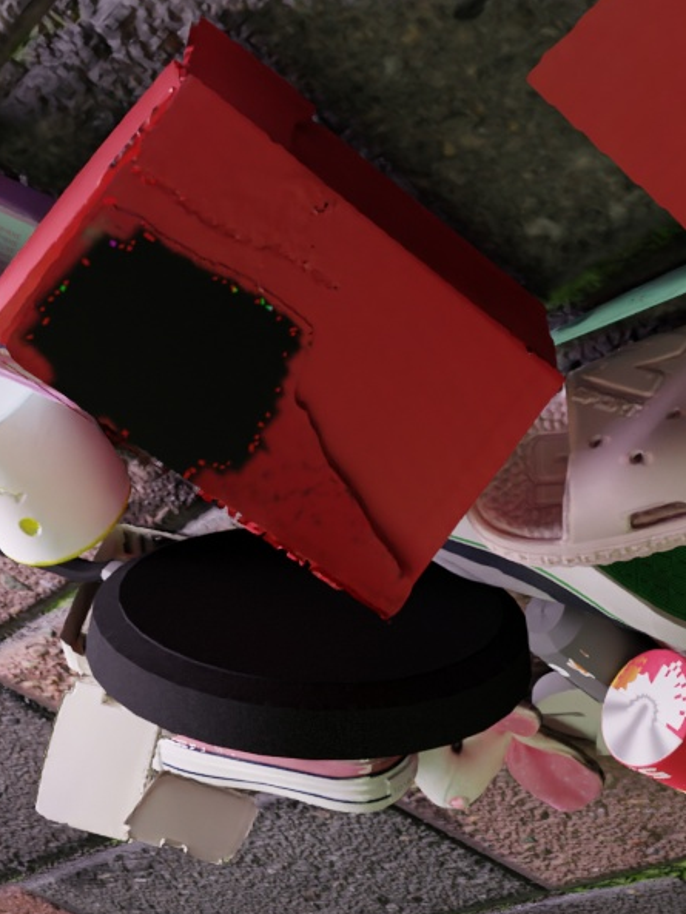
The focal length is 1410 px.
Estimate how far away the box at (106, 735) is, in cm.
81.6
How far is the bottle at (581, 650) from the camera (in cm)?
82.2
